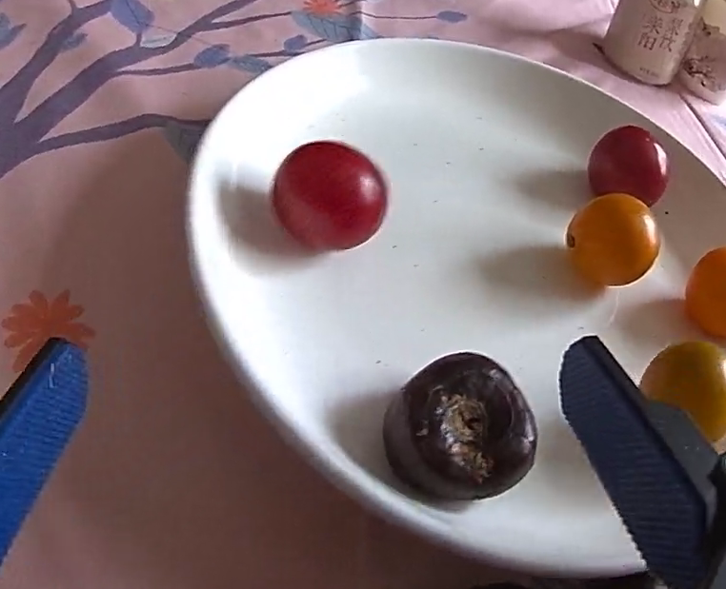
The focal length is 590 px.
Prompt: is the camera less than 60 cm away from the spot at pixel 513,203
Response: yes

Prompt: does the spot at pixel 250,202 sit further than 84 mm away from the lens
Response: yes

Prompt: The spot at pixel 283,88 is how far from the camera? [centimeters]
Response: Roughly 22.9 cm from the viewpoint.

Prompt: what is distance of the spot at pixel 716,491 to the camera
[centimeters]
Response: About 7.2 cm from the camera.

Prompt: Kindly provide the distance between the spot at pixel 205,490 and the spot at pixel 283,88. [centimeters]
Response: Somewhere around 15.9 cm.

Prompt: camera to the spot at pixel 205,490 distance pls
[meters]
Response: About 0.158 m from the camera.

